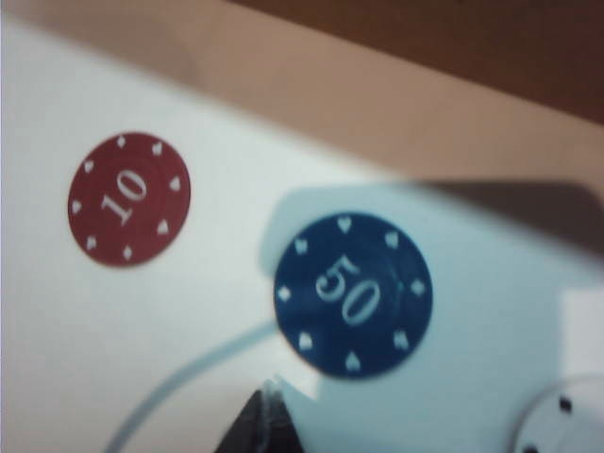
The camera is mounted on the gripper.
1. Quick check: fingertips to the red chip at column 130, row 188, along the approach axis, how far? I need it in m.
0.049 meters
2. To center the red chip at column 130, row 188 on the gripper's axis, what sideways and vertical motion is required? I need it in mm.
43 millimeters to the left / 26 millimeters up
